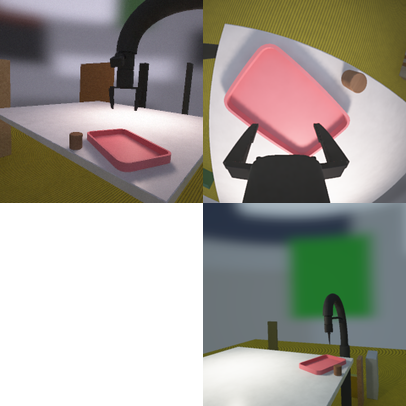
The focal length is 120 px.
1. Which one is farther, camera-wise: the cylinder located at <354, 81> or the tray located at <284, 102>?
the tray
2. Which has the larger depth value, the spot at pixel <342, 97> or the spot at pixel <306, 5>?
the spot at pixel <306, 5>
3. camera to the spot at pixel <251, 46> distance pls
228 millimeters
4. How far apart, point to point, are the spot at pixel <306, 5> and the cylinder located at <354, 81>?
1160 millimeters
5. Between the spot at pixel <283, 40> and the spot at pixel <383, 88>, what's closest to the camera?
the spot at pixel <283, 40>
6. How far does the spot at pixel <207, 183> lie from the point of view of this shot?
1359 millimeters
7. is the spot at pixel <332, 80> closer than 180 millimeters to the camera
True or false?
false
